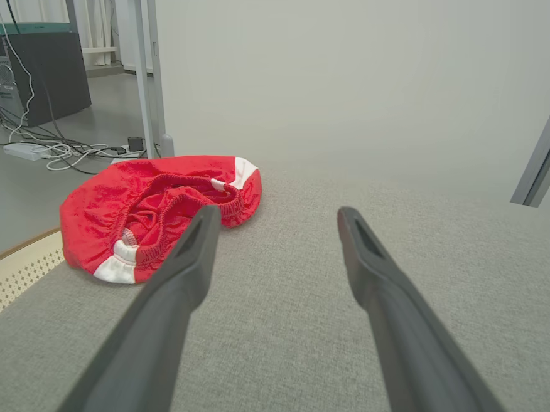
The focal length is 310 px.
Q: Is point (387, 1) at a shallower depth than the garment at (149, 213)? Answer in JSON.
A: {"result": false}
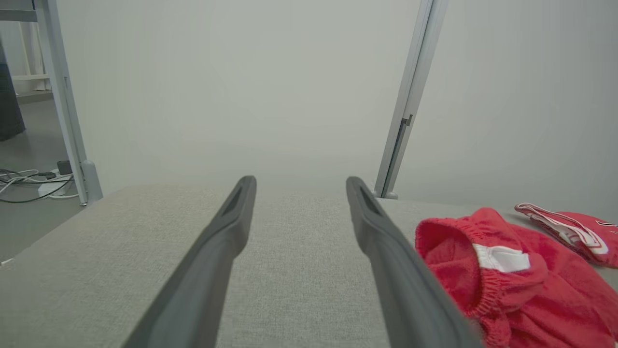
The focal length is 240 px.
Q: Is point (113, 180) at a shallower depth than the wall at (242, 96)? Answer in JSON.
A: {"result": false}
